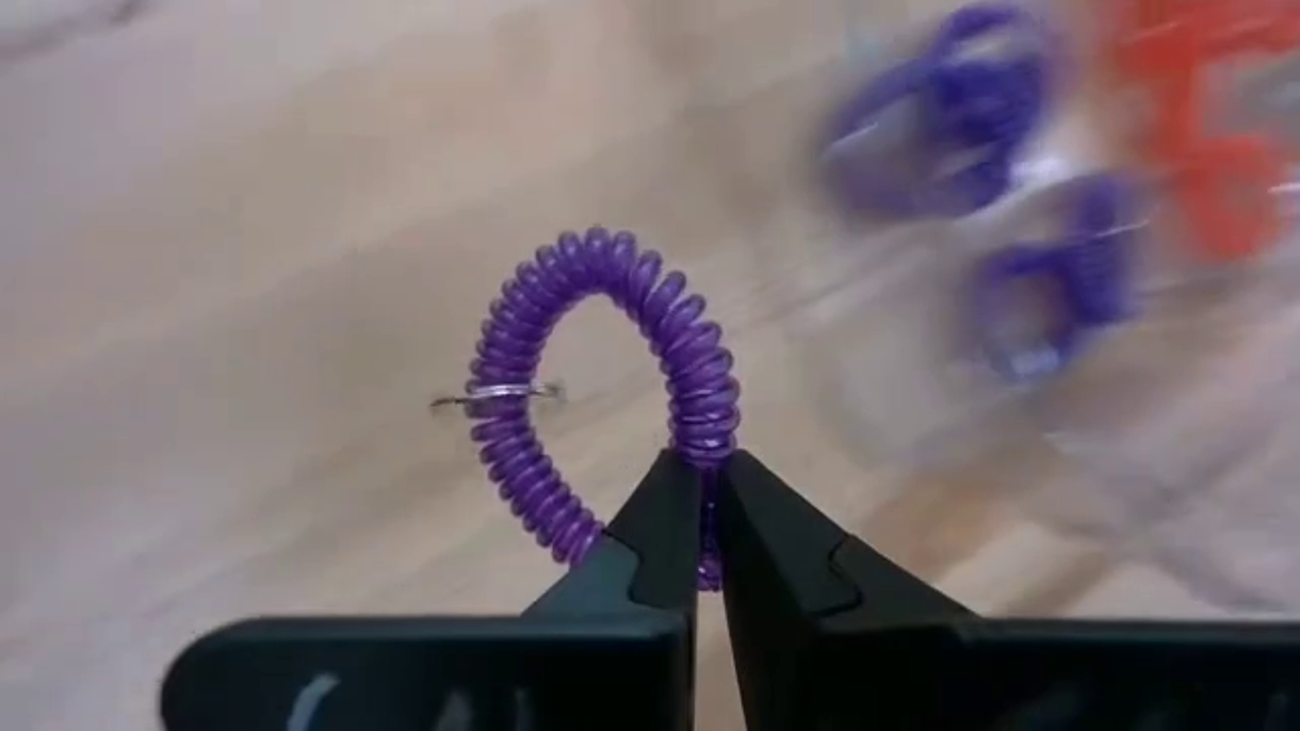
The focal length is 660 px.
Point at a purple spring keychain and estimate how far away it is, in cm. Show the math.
Pixel: (982, 98)
Edge pixels: (856, 205), (1049, 44)
Apparent size = sqrt((1049 - 856)**2 + (205 - 44)**2) = 251 px
Real size ~ 9.1 cm
Depth = focal length * real size / apparent size = 660 * 9.1 / 251 = 23.9 cm
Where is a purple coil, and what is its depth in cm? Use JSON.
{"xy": [594, 264], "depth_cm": 10.7}
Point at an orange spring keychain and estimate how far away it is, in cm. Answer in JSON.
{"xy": [1181, 33], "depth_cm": 26.3}
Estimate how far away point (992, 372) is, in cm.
24.3
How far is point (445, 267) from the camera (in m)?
0.18
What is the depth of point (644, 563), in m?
0.07
